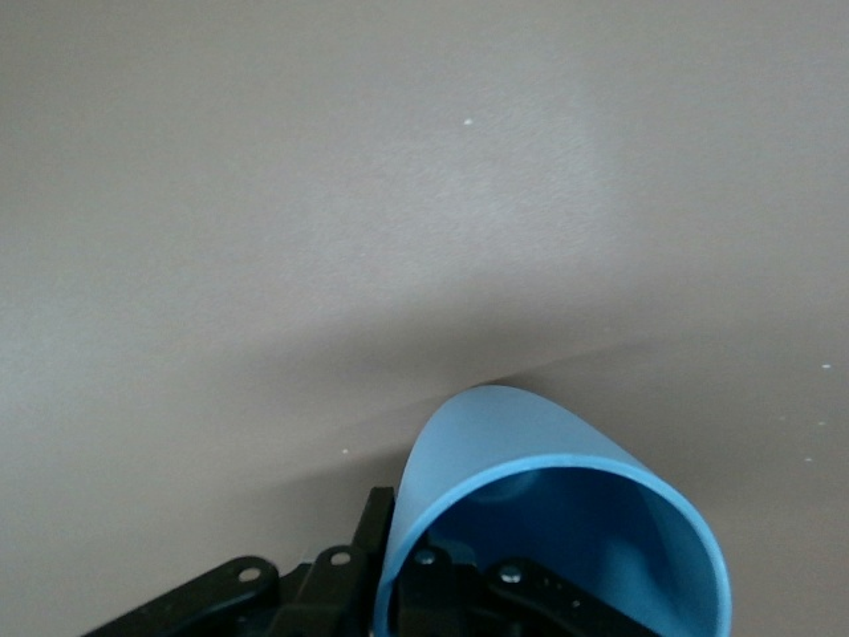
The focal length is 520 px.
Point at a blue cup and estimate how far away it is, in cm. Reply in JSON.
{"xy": [614, 511], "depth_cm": 16.5}
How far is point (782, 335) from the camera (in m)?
0.209
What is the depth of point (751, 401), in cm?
21.2
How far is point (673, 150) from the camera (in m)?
0.205
